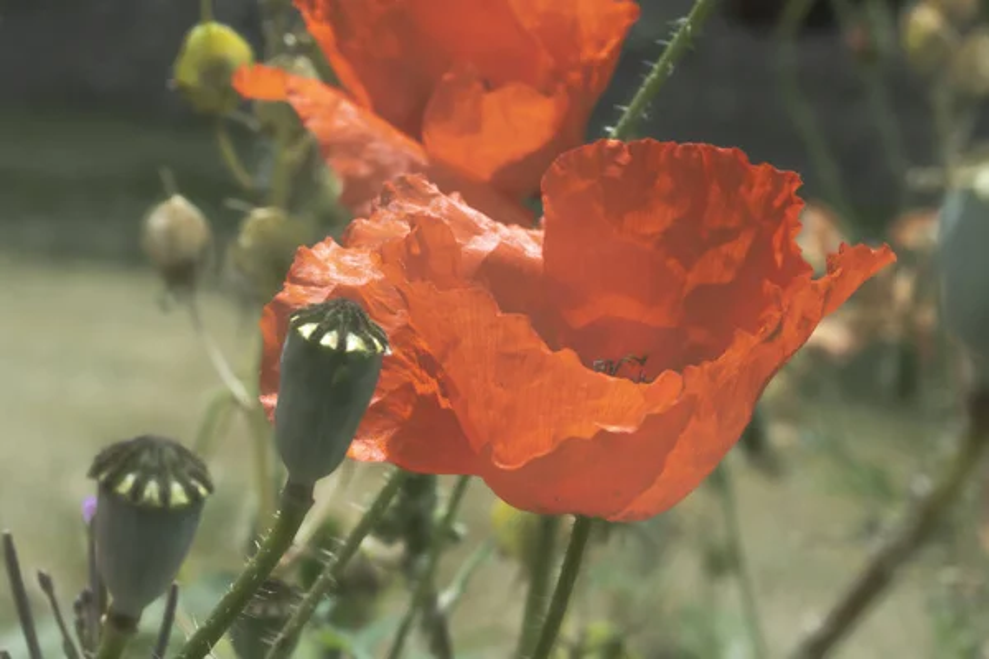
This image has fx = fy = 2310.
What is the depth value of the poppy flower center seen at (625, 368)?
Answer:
34.8 cm.
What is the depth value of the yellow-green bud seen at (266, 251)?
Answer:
40.1 cm.
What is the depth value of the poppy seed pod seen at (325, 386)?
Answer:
27.6 cm.
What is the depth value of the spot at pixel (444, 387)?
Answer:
31.4 cm.
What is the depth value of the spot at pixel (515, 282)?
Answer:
33.8 cm.
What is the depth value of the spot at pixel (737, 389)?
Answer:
30.3 cm.
